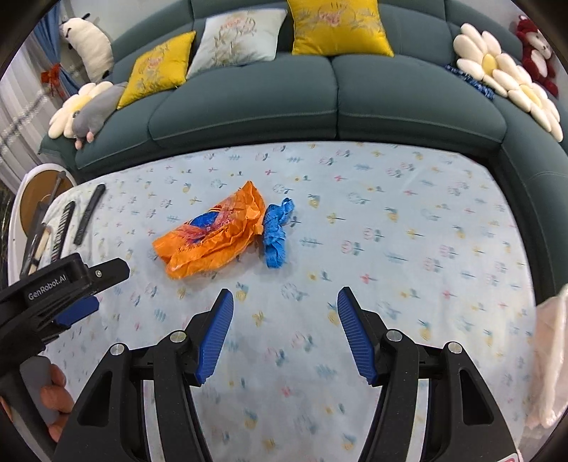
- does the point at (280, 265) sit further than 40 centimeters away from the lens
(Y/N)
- N.
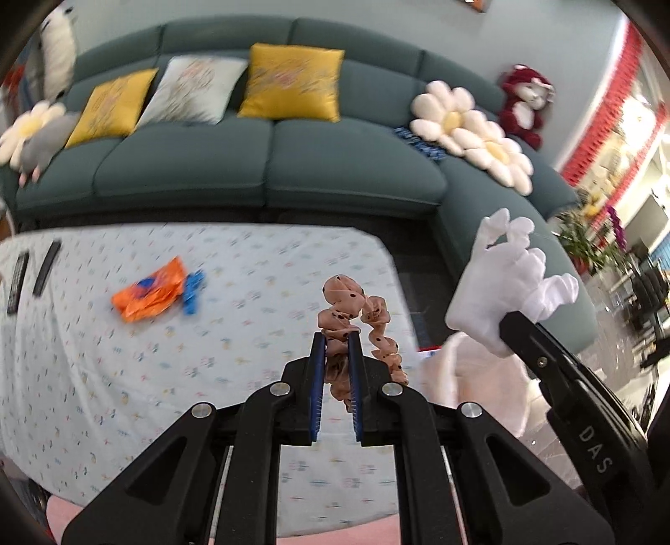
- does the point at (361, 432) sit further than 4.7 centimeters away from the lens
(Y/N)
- Y.
